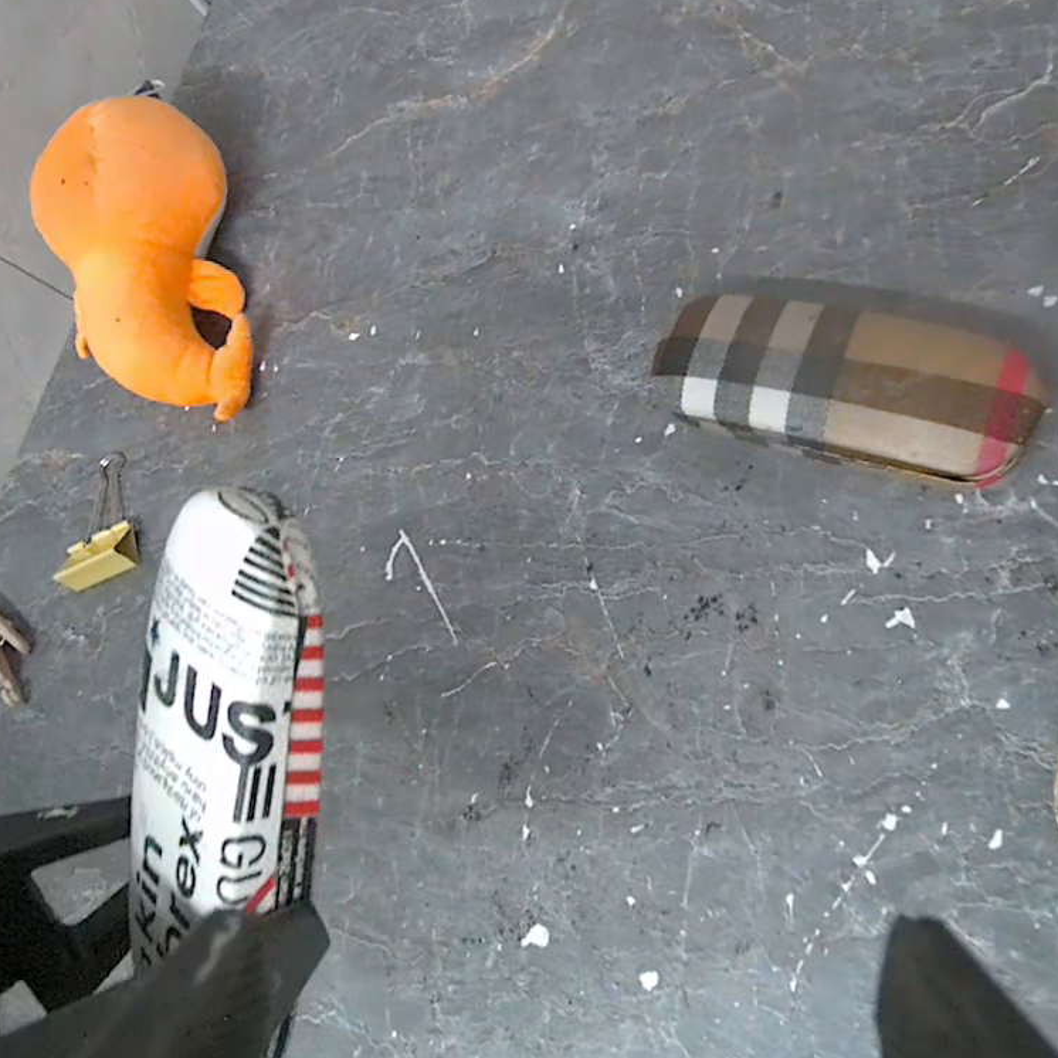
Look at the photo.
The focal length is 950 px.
Operator: please estimate depth for the plaid case near (x=854, y=386)
Robot: 15.2 in.
Operator: What's the biggest dimension of the plaid case near (x=854, y=386)?
Robot: 6.2 in.
Operator: How wide does the plaid case near (x=854, y=386) measure?
Robot: 2.4 in.
